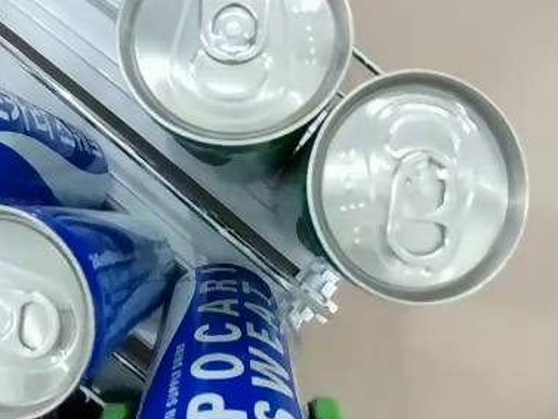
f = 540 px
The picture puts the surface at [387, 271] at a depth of twelve centimetres.
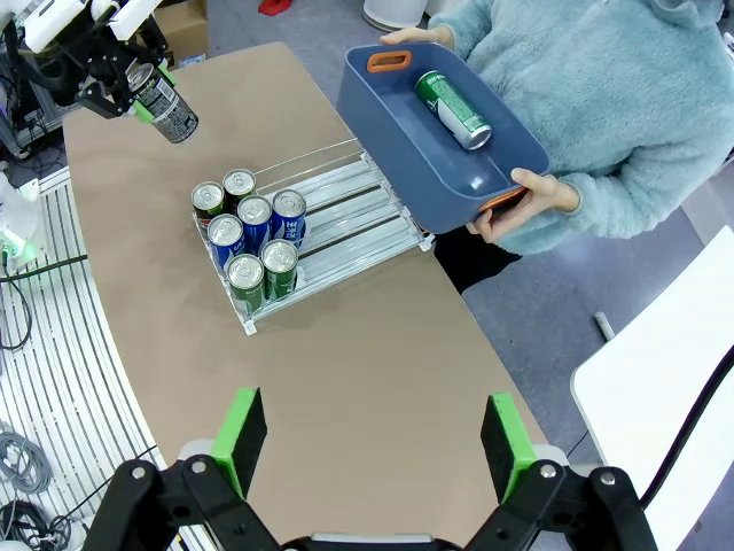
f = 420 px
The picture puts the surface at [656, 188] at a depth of fifty centimetres.
